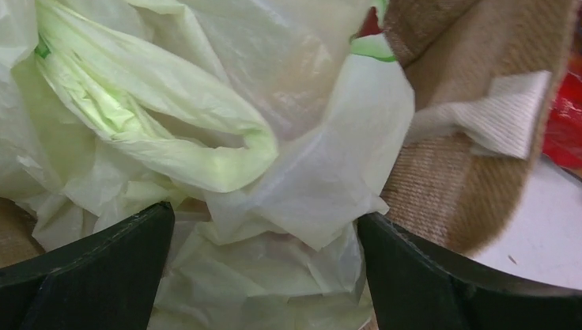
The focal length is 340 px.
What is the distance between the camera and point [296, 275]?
13.0 cm
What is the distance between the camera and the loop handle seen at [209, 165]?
11.5 cm
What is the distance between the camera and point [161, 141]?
11.4 cm
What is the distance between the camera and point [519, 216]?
39.8 cm
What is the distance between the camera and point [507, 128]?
14.5 cm
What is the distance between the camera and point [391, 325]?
10.7 cm
